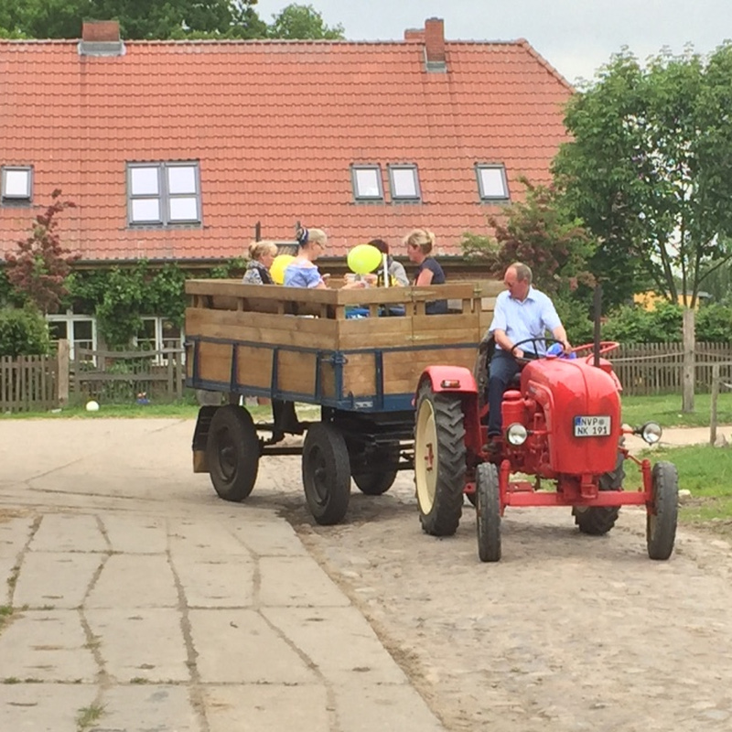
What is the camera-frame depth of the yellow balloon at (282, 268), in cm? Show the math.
Edge pixels: (288, 254), (275, 284)
Real span parallel to the image plane ~ 29.0 cm
Span in pixels = sqrt((288 - 275)**2 + (284 - 254)**2) = 33 px
Focal length ~ 1870 px
Distance = focal length * real span / span in pixels = 1870 * 29.0 / 33 = 1643.3 cm
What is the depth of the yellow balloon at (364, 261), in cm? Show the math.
Edge pixels: (346, 259), (382, 259)
Real span parallel to the image plane ~ 30.3 cm
Span in pixels = 382 - 346 = 36 px
Distance = focal length * real span / span in pixels = 1870 * 30.3 / 36 = 1573.9 cm
